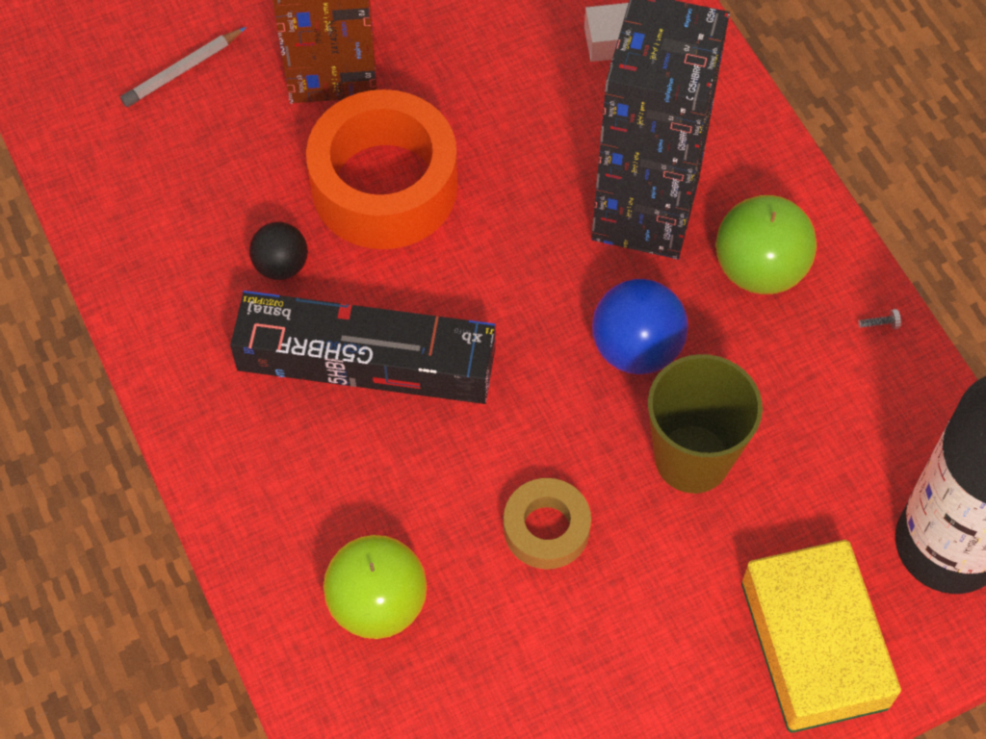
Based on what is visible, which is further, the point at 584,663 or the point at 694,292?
the point at 694,292

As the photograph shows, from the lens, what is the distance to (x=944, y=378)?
4.321ft

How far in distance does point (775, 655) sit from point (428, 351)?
31.7cm

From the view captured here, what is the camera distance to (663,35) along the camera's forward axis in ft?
3.957

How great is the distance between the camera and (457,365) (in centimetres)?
127.6

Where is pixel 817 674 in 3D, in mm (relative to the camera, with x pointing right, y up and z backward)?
(209, -196, -1176)

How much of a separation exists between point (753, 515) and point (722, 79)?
370mm

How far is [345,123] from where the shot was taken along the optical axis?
4.469 ft

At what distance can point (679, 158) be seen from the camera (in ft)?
4.087

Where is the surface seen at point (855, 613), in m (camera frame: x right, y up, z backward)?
(0.237, -0.159, -1.194)

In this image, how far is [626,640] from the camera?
1228mm

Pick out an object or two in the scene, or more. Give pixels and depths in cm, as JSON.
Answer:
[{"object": "bolt", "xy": [883, 320], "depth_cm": 132.8}]

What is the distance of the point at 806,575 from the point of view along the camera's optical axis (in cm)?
120.6

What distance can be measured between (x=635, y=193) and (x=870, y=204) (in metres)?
0.975

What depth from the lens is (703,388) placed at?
1.256 m

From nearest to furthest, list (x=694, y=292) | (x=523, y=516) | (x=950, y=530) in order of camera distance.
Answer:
(x=950, y=530), (x=523, y=516), (x=694, y=292)

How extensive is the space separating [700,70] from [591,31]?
0.824ft
